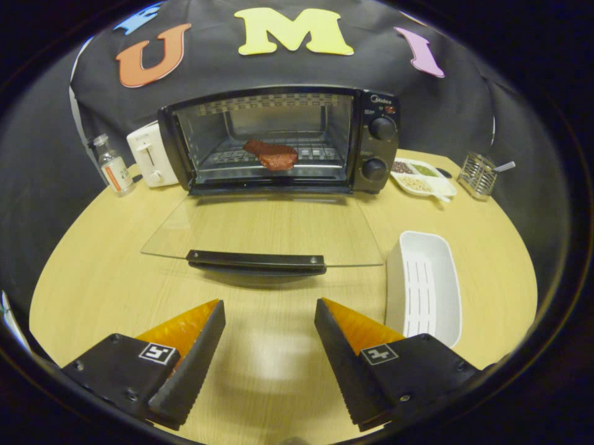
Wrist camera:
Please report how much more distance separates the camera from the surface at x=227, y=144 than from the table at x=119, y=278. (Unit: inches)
Approximately 8.3 in.
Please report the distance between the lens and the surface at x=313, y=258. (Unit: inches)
Approximately 7.3 in.
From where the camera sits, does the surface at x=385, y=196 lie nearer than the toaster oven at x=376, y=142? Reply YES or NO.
NO.
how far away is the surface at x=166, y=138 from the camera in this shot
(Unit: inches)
Approximately 9.2 in.
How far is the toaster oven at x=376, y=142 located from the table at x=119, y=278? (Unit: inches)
Approximately 17.0 in.
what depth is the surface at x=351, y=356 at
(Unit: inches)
Approximately 2.8 in.
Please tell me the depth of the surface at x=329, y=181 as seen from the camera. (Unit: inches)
Approximately 12.1 in.
